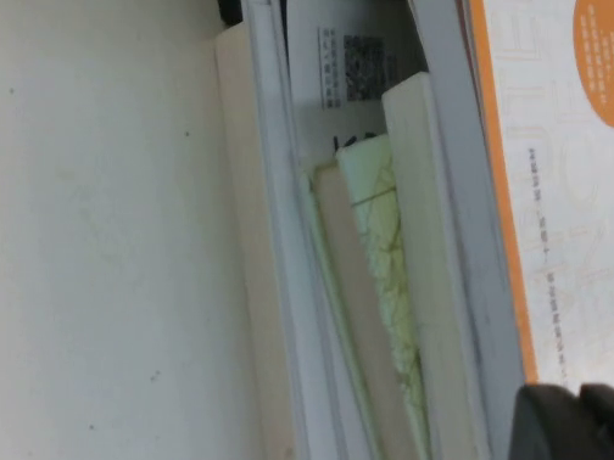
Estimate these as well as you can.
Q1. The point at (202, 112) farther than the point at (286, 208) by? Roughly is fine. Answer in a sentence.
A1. The distance from the camera to the point at (202, 112) minus the distance to the point at (286, 208) comes out to 5 centimetres.

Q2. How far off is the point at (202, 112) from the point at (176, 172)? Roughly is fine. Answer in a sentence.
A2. The straight-line distance between the point at (176, 172) and the point at (202, 112) is 3 centimetres.

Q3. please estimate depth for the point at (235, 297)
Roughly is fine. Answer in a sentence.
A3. Seen from the camera, the point at (235, 297) lies at a depth of 28 centimetres.

